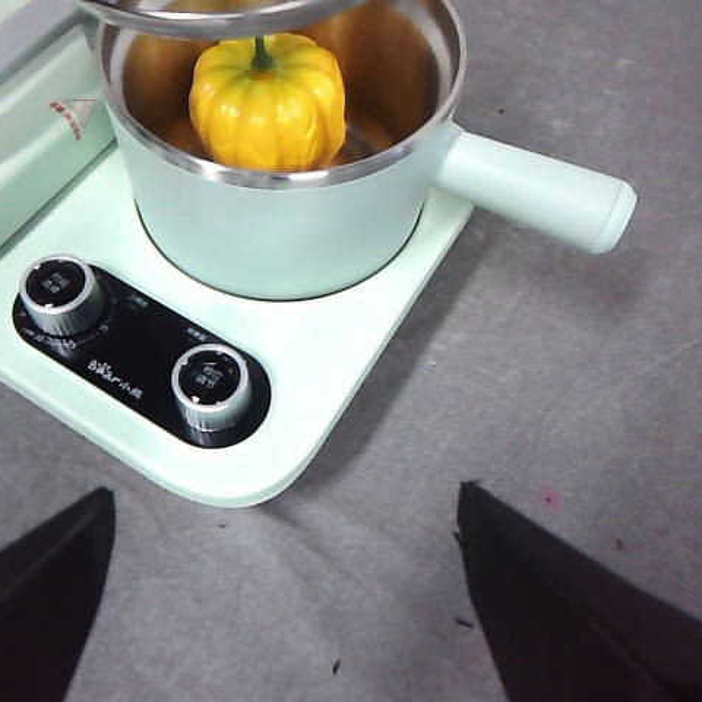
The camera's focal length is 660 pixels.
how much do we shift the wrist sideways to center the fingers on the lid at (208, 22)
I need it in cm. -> left: 2.8 centimeters
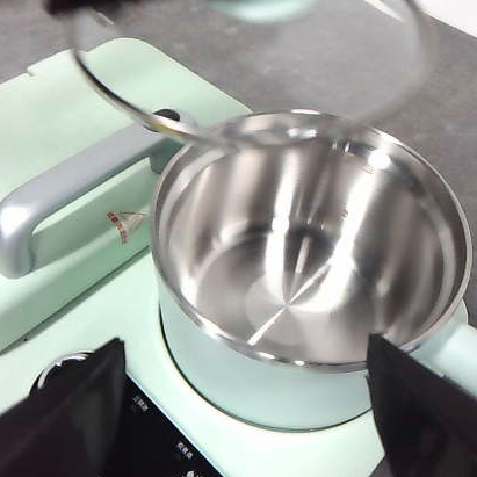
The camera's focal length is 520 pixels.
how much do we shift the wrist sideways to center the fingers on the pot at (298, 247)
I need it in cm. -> right: 3.3 centimeters
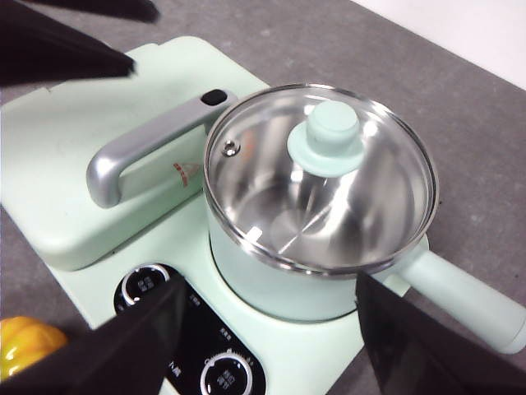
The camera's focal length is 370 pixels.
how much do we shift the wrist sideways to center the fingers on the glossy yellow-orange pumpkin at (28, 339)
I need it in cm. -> left: 16.7 centimeters
